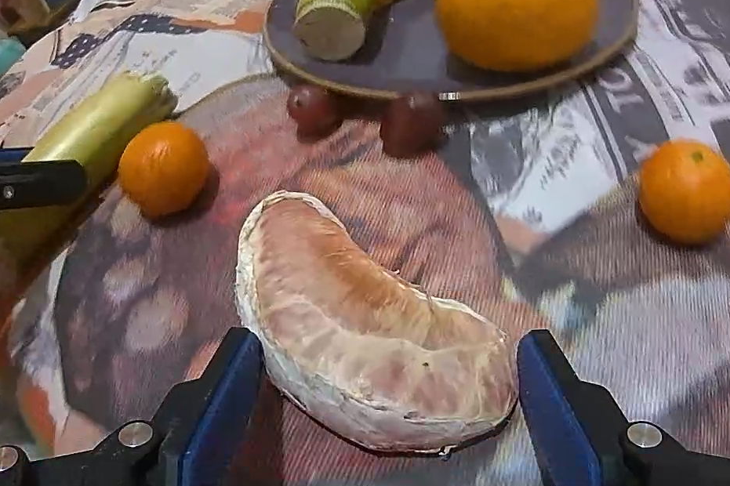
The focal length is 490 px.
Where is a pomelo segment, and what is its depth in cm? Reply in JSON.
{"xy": [369, 329], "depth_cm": 11.5}
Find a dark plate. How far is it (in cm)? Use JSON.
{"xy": [616, 16], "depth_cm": 19.4}
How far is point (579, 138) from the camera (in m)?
0.168
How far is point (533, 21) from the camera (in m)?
0.158
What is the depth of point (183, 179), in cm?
16.8
